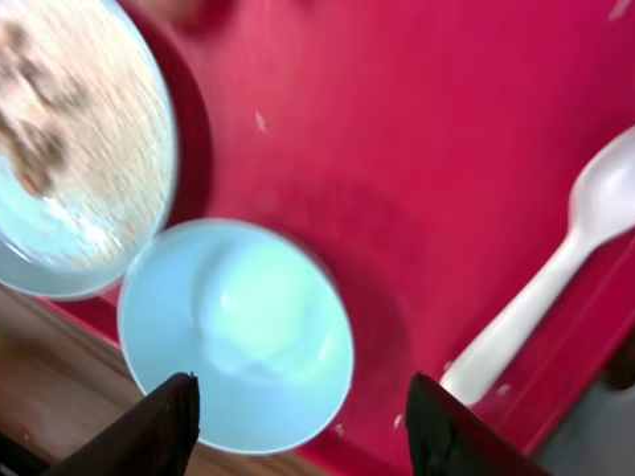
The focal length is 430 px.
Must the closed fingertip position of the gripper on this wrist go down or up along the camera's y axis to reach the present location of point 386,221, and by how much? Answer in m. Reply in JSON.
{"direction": "up", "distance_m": 0.043}

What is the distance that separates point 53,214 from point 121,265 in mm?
55

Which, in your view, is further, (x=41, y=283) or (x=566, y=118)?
(x=41, y=283)

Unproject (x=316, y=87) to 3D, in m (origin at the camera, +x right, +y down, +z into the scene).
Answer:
(0.000, -0.074, 0.210)

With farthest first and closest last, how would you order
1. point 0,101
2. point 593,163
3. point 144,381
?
point 0,101 > point 144,381 > point 593,163

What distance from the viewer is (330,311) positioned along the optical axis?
0.22 metres

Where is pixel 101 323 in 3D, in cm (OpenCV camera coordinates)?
(-13.6, 5.3, 26.3)

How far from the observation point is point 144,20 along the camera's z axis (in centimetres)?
22.0

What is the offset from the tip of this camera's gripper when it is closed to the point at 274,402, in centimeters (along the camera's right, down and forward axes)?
(-1.9, 5.4, 13.5)

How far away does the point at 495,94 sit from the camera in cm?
19.5

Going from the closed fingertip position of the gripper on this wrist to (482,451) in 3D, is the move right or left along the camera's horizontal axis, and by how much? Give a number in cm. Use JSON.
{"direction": "right", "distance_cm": 2.7}

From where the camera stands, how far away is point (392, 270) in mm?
222

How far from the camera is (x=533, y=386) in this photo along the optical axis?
216 mm

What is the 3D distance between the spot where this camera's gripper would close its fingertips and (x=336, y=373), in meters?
0.12

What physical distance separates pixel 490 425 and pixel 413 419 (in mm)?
164

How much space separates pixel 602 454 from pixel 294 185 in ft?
0.60

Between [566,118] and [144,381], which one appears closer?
[566,118]

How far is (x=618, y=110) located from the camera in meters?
0.19

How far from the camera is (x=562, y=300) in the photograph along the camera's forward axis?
20.6 centimetres

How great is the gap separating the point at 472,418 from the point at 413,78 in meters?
0.17

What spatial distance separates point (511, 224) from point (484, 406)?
0.10 meters

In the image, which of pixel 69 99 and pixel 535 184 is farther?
pixel 69 99

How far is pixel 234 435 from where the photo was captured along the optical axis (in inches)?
8.59

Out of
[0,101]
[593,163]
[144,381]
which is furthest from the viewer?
[0,101]

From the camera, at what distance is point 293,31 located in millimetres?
207

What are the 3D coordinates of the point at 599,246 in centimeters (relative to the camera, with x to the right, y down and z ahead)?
(12.7, 0.4, 19.7)
